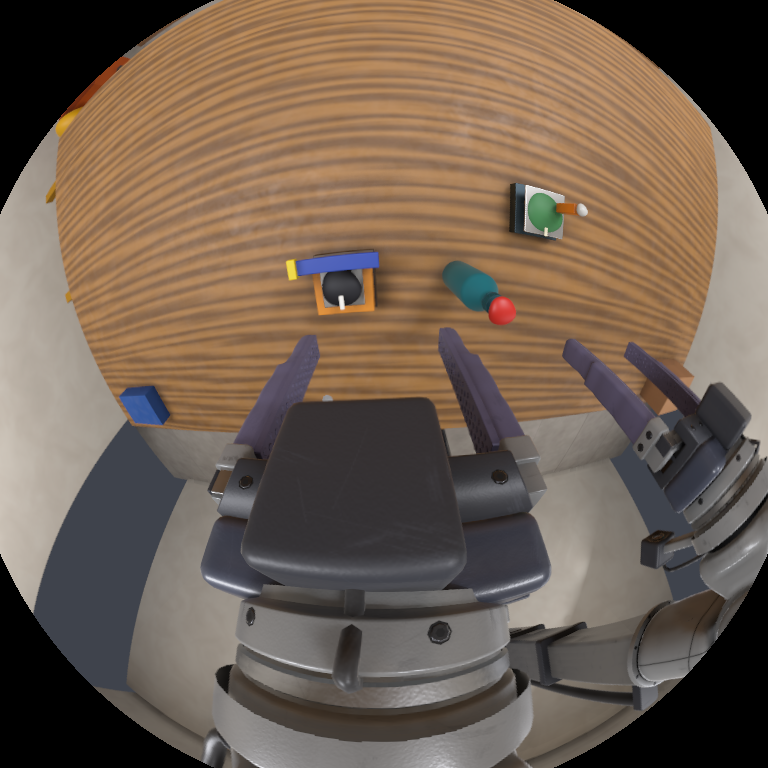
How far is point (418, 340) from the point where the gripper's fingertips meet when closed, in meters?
0.424

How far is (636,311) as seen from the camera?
1.610 ft

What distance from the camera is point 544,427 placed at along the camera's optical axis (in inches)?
76.04

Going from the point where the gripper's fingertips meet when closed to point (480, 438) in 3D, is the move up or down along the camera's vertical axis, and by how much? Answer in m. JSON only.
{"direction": "down", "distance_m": 0.049}

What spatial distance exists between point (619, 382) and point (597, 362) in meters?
0.024

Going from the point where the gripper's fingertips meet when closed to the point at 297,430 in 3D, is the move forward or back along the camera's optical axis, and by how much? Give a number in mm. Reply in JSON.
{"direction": "back", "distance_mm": 122}

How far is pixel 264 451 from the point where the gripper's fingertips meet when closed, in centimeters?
10.6

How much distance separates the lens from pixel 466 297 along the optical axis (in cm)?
36.3

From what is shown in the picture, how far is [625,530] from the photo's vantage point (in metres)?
1.534

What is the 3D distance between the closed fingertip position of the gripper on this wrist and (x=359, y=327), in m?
0.405

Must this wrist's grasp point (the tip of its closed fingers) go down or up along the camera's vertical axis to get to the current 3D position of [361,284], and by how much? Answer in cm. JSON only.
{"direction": "up", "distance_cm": 15.1}

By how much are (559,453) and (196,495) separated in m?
4.260

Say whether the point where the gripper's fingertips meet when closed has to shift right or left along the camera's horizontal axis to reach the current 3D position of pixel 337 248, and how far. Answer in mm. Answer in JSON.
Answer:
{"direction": "left", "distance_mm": 89}

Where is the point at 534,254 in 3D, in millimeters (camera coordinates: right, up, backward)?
(336, 289, -444)

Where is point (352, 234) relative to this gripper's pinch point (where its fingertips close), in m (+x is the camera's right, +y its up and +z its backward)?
(-0.058, 0.266, -0.270)

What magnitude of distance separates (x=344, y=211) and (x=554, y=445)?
2642 mm

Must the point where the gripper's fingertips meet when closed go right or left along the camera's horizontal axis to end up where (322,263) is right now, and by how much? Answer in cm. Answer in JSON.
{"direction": "left", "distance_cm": 9.4}

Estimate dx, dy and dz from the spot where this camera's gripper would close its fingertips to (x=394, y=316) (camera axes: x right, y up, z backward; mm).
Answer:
(27, 120, -375)

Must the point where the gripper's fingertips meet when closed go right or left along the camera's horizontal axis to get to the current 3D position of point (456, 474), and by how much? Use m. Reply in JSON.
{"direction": "right", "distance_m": 0.022}

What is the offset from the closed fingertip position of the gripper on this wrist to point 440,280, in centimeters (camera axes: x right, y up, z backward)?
(12.3, 18.9, -32.7)
